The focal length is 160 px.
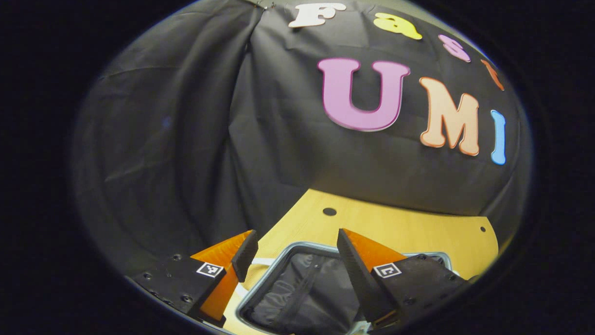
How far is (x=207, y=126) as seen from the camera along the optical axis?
52.6 cm

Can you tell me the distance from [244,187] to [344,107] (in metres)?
0.601

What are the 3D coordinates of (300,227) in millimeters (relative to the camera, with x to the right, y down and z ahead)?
(9, 215, 457)

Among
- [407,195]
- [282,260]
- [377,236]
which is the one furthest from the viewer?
[407,195]

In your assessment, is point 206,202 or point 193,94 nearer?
point 193,94

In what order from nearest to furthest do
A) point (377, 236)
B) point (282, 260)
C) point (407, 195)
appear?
1. point (282, 260)
2. point (377, 236)
3. point (407, 195)

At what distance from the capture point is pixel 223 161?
2.084 feet

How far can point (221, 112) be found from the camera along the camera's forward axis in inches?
21.87

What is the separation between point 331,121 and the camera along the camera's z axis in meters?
0.521

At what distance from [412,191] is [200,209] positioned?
0.885 metres

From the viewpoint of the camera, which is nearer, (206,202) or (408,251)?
(408,251)

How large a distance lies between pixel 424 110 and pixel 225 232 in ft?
3.416

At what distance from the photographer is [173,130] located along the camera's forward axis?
40.3cm

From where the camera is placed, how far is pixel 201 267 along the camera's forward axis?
5.8cm

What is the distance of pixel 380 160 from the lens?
0.498m

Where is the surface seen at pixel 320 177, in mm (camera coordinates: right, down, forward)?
(94, 48, 638)

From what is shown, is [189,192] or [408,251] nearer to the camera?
[408,251]

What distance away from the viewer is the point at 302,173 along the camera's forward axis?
658 mm

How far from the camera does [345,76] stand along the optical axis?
1.374 feet

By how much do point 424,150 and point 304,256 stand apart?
536 mm

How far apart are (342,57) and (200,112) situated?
0.566 meters

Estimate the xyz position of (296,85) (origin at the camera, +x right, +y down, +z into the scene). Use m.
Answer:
(-0.004, -0.344, 0.506)

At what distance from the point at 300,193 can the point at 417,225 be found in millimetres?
536
